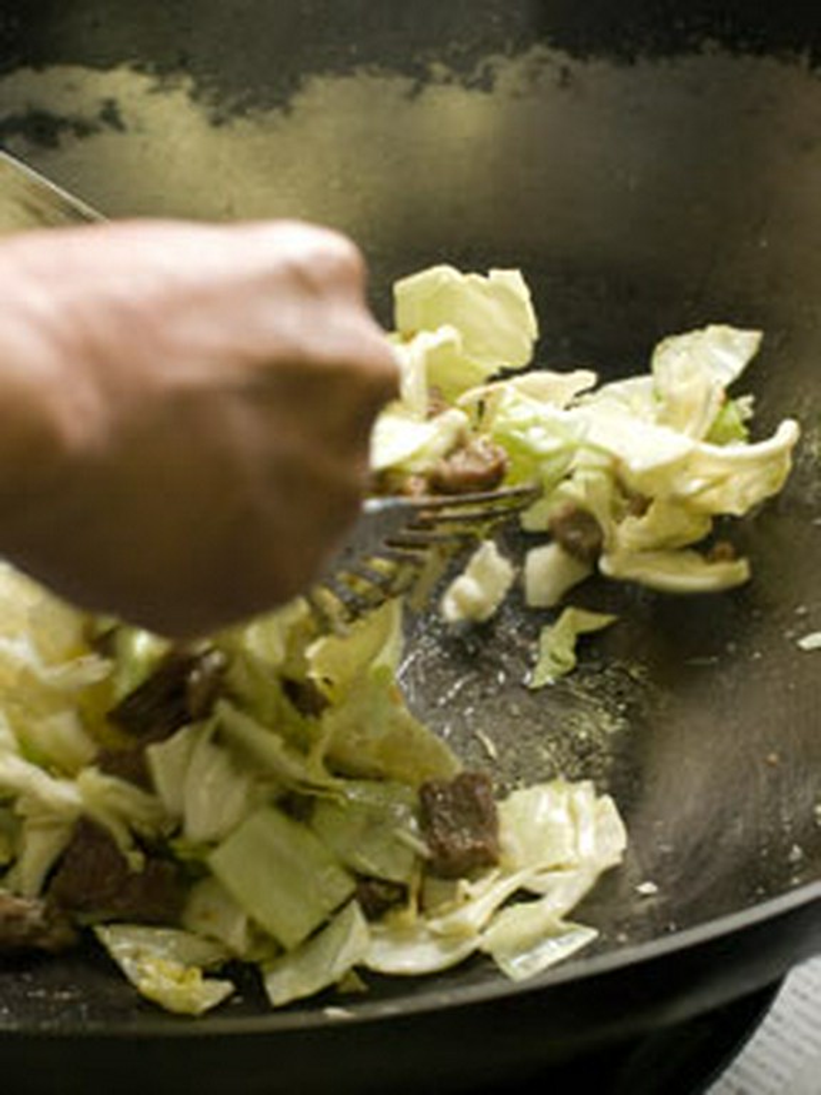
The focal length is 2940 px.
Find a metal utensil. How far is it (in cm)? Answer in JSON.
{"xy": [406, 546], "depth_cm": 75.0}
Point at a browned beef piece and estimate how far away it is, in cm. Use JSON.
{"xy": [114, 881], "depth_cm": 77.0}
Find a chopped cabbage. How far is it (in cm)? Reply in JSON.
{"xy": [473, 320], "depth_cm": 88.5}
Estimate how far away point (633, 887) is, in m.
0.81
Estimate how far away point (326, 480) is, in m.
0.57
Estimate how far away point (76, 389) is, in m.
0.55
